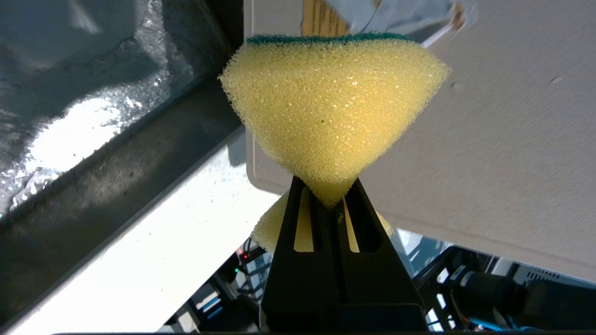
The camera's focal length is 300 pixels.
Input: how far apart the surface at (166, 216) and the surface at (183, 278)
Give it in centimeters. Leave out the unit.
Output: 6.8
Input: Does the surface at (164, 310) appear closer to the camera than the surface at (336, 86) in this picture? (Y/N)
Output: N
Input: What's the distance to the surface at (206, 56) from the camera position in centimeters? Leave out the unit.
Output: 48.2
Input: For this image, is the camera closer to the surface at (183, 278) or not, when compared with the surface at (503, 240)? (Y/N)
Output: N
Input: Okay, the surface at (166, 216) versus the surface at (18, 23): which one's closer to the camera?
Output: surface at (166, 216)
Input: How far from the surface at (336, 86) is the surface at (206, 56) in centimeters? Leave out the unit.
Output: 46.1
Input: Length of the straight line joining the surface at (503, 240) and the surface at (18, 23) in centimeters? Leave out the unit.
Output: 52.3
